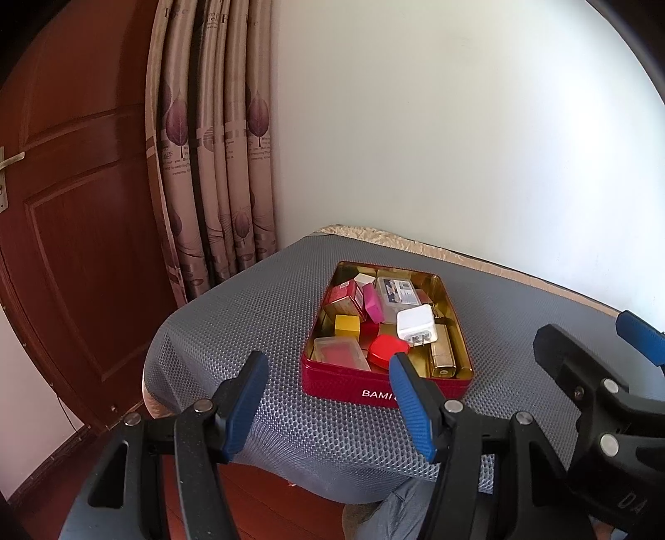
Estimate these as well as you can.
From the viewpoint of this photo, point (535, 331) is 342 mm away.
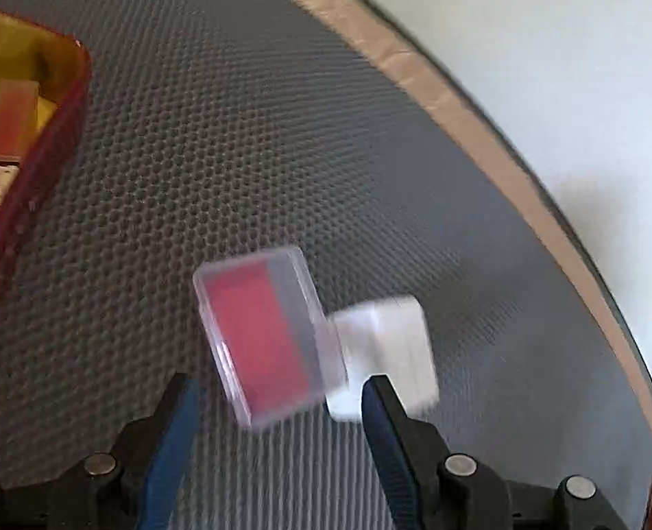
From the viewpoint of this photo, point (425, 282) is 261 mm away.
